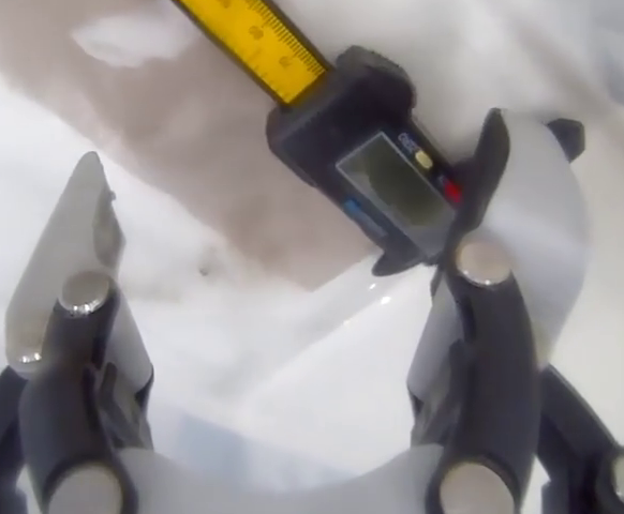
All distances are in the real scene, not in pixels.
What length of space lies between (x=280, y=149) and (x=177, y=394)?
0.468 ft

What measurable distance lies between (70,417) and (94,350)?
0.01m

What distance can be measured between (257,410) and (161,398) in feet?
0.14

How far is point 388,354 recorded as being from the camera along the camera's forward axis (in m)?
0.22

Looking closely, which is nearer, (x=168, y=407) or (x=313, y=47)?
(x=313, y=47)

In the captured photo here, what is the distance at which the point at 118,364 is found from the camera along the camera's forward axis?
87 millimetres

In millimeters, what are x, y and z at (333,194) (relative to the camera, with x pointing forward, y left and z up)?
(132, -5, 16)

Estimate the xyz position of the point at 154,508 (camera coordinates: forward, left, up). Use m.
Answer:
(0.065, 0.018, -0.029)

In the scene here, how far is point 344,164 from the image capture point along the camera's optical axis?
0.13m

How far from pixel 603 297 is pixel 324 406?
124 millimetres

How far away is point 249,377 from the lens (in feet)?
0.73

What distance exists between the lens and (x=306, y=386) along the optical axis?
0.23m

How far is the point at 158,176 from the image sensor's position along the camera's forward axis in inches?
5.65

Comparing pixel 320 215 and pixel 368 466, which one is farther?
pixel 368 466

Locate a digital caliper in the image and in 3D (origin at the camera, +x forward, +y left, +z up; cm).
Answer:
(372, 180), at (13.0, -1.5, 1.9)

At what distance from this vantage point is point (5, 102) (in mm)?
123

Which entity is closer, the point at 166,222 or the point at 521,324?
the point at 521,324

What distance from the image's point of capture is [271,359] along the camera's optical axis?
0.21 metres
